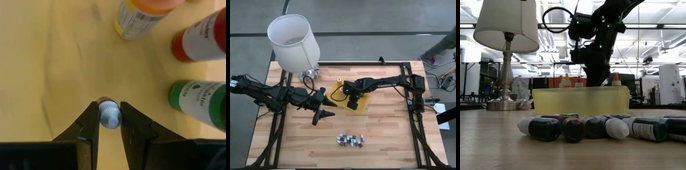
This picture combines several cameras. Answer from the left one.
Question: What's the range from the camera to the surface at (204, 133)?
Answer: Roughly 17.3 cm

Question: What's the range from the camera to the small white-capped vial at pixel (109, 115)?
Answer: Roughly 9.3 cm

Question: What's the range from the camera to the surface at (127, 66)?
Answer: Roughly 16.0 cm

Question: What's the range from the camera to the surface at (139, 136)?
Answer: Roughly 7.2 cm

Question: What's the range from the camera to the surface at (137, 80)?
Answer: Roughly 16.2 cm

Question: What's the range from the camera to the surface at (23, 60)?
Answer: Roughly 14.9 cm

